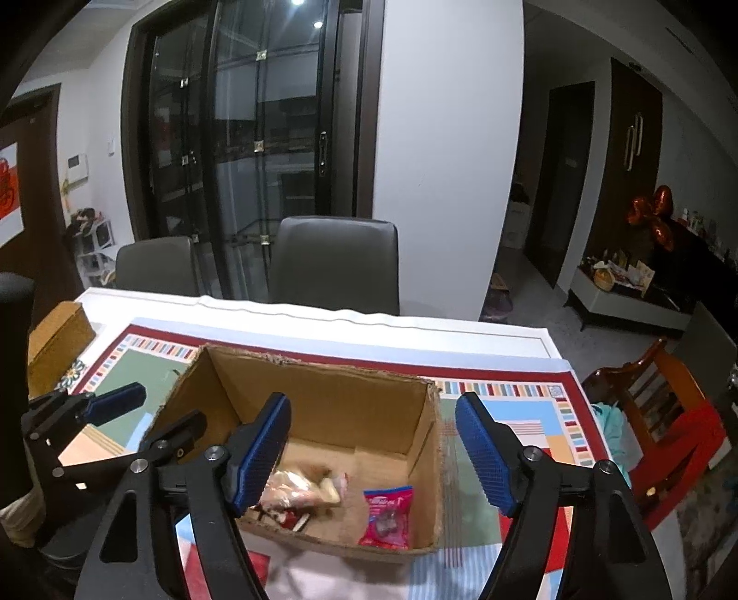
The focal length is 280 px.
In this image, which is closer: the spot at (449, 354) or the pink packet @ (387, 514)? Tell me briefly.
Closer: the pink packet @ (387, 514)
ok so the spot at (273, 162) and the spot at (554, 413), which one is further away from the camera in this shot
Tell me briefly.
The spot at (273, 162) is the more distant one.
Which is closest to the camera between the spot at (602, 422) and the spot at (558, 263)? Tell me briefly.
The nearer one is the spot at (602, 422).
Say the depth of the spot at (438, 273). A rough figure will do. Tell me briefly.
Estimated at 130 cm.
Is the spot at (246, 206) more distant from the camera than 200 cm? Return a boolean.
False
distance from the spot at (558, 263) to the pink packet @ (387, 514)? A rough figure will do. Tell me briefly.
278 cm or so.
